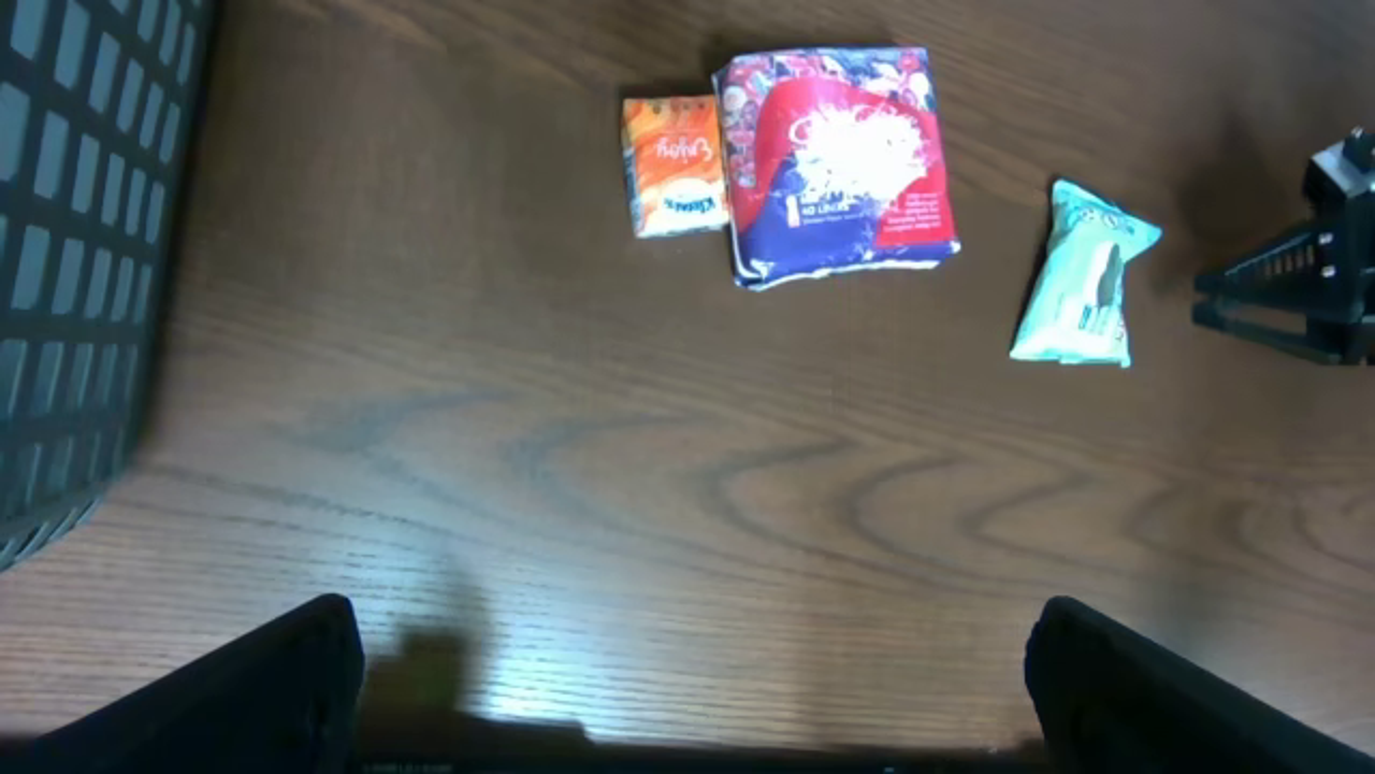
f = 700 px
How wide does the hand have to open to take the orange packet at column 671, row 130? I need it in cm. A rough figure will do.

For the orange packet at column 671, row 130, the width is 5cm.

